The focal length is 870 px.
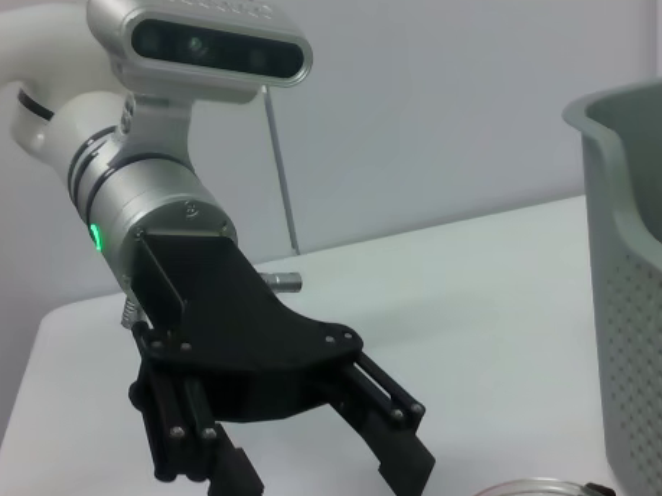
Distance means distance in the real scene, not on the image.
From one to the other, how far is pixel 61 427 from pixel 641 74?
58.2cm

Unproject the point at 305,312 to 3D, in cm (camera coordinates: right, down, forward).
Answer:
(-2.1, 5.1, 69.2)

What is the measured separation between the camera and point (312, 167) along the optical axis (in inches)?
30.83

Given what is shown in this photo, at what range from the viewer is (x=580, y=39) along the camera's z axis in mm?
783

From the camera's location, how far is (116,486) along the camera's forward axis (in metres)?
0.519

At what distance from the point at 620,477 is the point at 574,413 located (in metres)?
0.066

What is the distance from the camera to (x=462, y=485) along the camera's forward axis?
18.27 inches

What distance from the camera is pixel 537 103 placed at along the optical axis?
2.618ft

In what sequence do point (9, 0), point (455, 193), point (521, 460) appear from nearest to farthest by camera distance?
point (521, 460) < point (9, 0) < point (455, 193)

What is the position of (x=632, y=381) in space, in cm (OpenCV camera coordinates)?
(13.5, 6.0, 39.7)

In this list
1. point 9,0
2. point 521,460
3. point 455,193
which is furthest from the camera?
point 455,193

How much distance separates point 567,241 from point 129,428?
38.6 centimetres

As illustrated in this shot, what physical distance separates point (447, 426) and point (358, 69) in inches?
14.05

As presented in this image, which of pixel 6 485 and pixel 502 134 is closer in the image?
pixel 6 485

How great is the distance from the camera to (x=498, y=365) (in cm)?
56.8

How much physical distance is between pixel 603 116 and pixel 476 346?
0.733 feet

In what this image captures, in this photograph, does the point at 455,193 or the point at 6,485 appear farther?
the point at 455,193

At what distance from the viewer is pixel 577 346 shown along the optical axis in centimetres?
57.4

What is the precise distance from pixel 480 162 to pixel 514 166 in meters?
0.033

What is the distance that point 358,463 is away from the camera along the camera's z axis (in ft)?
1.633

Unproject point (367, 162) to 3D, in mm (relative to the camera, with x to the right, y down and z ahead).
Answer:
(33, -78, 790)

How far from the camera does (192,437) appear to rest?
310 millimetres

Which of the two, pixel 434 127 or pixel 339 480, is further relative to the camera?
pixel 434 127
